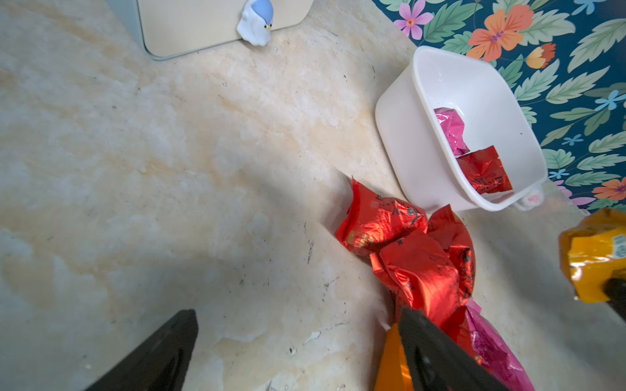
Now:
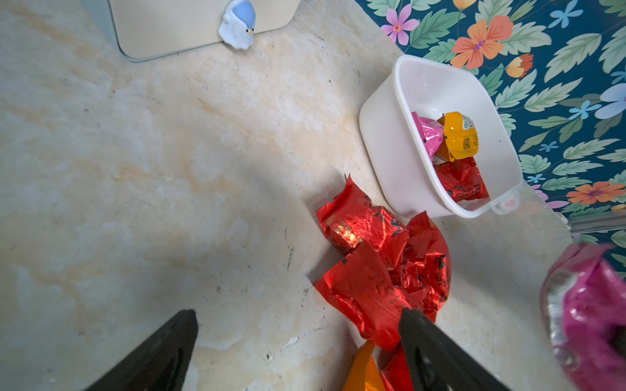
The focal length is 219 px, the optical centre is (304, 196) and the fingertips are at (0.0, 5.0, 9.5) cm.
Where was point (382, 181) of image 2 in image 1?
[401, 175]
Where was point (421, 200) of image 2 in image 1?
[443, 193]
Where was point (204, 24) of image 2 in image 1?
[223, 21]
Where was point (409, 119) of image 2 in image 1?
[429, 111]
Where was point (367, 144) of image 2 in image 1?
[384, 139]
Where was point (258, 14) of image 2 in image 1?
[275, 10]
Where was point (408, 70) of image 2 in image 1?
[426, 61]
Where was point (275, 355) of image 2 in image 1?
[297, 349]
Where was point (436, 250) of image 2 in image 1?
[460, 242]
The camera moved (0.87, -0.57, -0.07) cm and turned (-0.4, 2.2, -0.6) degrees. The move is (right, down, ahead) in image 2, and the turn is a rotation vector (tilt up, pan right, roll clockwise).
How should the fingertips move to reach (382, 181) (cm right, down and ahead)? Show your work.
Match in image 1: (401, 175)
Lens distortion: small
Corrected for the turn = (401, 175) rotated by (0.4, -2.2, 0.6) degrees = (391, 175)
Parallax in x = 391 - 382 = 9 px, too small to triangulate
Estimated depth: about 23.9 cm
Right of the camera = (x - centre x) * depth / focal length = (382 - 304) * 23.9 / 219 = 8.5 cm
Down from the camera = (y - centre y) * depth / focal length = (181 - 196) * 23.9 / 219 = -1.6 cm
From the fingertips = (right, down, depth) - fingertips = (8.5, -1.6, 23.9) - (0.0, 5.0, 9.5) = (8.5, -6.6, 14.4) cm
Between the fingers? no
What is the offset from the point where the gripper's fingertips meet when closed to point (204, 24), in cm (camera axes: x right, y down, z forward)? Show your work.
Match in image 1: (223, 21)
Lens distortion: small
Corrected for the turn = (223, 21) rotated by (0.4, -2.2, 0.6) degrees = (215, 15)
Parallax in x = 215 - 204 = 11 px
Pixels from centre = 215 - 304 = -89 px
Depth = (focal length * move right - pixels from centre * move ahead) / parallax = (219 * 0.87 - (-89) * (-0.07)) / 11 = (190.53 - 6.23) / 11 = 184.3 / 11 = 16.8 cm
Right of the camera: about -7.6 cm
Down from the camera: about -12.4 cm
From the fingertips = (right, down, depth) - fingertips = (-7.6, -12.4, 16.8) - (0.0, 5.0, 9.5) = (-7.6, -17.4, 7.3) cm
Between the fingers? no
